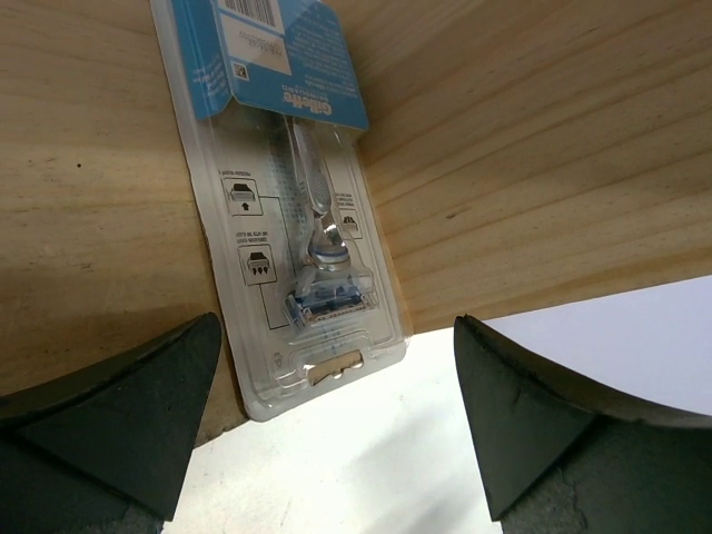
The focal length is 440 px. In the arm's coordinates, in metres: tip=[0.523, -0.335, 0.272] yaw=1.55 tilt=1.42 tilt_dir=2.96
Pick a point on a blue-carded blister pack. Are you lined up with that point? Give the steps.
Blue-carded blister pack: pixel (268, 102)
Going straight down, the gripper lands at: (274, 343)
Gap right in the image ≈ -0.030 m
Gap up in the image ≈ 0.090 m
Image right, in the arm's axes = (cos(yaw), sin(yaw)) = (cos(1.55), sin(1.55)) = (0.021, 1.000)
Image up, in the arm's axes = (-sin(yaw), cos(yaw)) = (-1.000, 0.021)
Move = gap right × image right + gap up × image up = -0.030 × (0.021, 1.000) + 0.090 × (-1.000, 0.021) = (-0.091, -0.028) m
Goal = tip + move = (0.523, -0.335) + (-0.091, -0.028) = (0.432, -0.363) m
Distance to move = √((-0.091)² + (-0.028)²) = 0.095 m
Lined up (within 0.02 m)? 0.095 ≥ 0.02, so no
